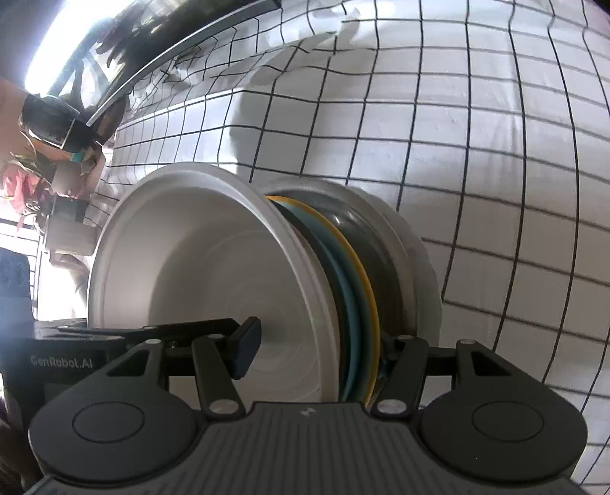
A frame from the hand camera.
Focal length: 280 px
Prompt: Estimate how far from the lens pixel (515, 352) is. (Unit: centimetres)
Response: 15.2 cm.

Prompt: Estimate how far from the lens pixel (443, 176) is. (Unit: centimetres)
Response: 19.3 cm.

Prompt: Estimate how far from the lens pixel (323, 146) is. (Unit: centimetres)
Response: 25.0 cm.

Prompt: Estimate how far from the lens pixel (204, 360) is. (Unit: centimetres)
Response: 7.5 cm.

Prompt: Estimate how far from the lens pixel (137, 111) is. (Unit: centimetres)
Response: 45.0 cm.

